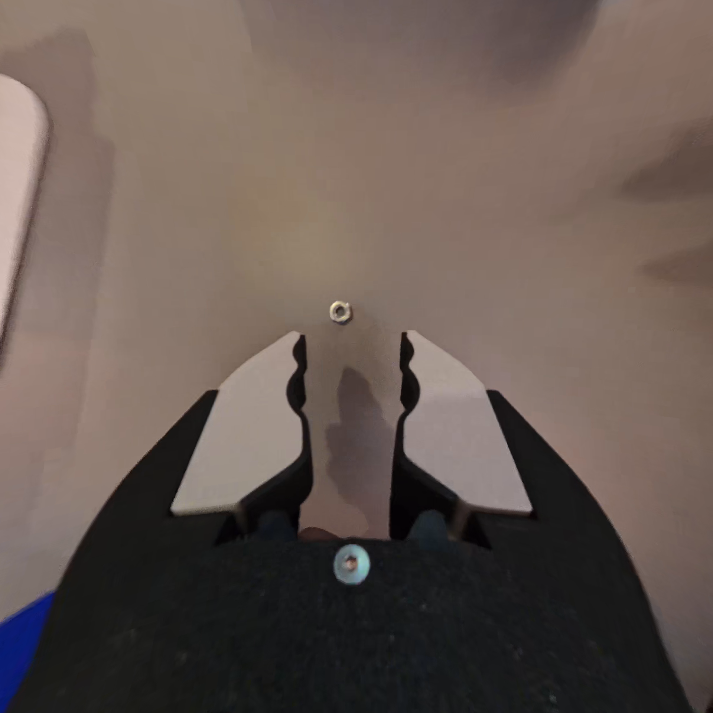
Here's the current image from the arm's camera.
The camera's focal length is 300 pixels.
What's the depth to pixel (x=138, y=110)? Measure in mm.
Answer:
about 204 millimeters
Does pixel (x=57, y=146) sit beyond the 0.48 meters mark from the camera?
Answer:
no
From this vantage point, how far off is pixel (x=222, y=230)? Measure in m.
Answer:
about 0.205 meters
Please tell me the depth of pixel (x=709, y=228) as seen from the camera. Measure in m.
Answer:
about 0.184 meters
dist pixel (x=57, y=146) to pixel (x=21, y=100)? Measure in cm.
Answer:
about 3.6 centimeters
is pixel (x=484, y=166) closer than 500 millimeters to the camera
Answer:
yes
